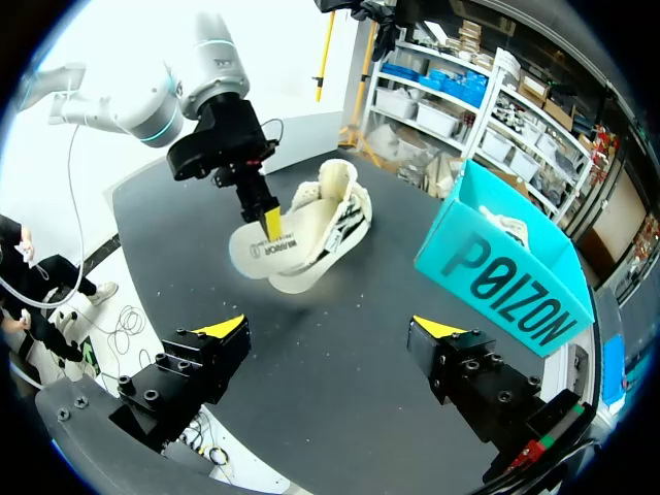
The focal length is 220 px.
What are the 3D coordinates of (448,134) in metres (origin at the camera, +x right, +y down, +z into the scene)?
(1.115, -1.062, 1.677)

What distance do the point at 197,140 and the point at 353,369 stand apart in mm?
318

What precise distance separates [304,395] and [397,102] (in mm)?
2333

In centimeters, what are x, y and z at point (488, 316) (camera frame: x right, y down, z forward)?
(29.0, 13.1, 31.2)

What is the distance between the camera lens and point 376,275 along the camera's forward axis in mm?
352

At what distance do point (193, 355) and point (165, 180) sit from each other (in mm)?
607

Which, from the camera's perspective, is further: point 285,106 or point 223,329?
point 285,106

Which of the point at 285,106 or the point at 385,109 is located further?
the point at 385,109

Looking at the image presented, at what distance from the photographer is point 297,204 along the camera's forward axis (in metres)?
0.32

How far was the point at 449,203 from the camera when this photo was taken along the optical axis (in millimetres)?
305

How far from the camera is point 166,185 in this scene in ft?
1.45

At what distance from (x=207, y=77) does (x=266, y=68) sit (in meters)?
1.68

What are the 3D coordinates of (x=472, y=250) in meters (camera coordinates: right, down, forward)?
(0.214, 0.007, 0.281)

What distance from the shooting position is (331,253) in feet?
1.04

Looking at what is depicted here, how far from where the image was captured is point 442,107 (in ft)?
5.43

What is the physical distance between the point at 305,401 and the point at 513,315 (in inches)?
14.39

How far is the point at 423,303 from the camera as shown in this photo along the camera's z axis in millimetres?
326

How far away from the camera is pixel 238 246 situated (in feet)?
0.77

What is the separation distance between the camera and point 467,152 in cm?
166.0

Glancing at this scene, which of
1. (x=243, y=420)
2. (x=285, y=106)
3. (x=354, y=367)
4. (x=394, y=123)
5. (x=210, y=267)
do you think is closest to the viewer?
(x=243, y=420)

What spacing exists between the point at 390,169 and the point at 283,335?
7.196ft

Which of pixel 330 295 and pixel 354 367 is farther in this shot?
pixel 330 295

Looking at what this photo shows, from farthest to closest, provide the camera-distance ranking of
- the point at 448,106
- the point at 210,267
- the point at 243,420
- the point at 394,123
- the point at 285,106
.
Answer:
the point at 394,123 > the point at 448,106 > the point at 285,106 > the point at 210,267 > the point at 243,420
